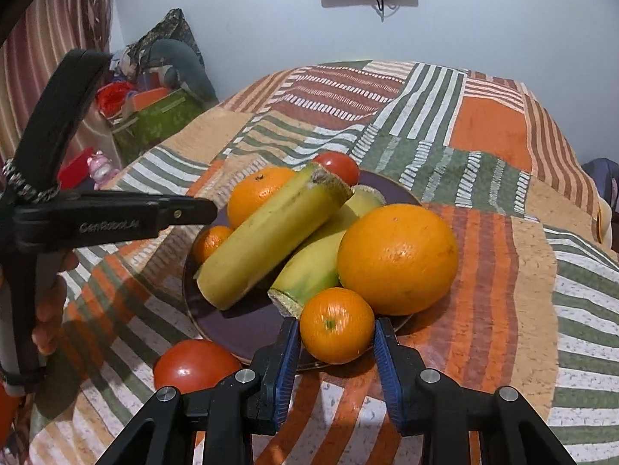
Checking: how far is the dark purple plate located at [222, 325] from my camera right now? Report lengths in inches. roughly 6.3 in
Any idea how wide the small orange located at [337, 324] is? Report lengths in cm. roughly 3.4 cm
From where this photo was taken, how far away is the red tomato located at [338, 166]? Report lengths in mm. roughly 201 mm
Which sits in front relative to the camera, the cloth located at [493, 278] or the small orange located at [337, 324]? the small orange
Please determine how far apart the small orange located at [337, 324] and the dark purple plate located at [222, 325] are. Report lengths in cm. roughly 9.2 cm
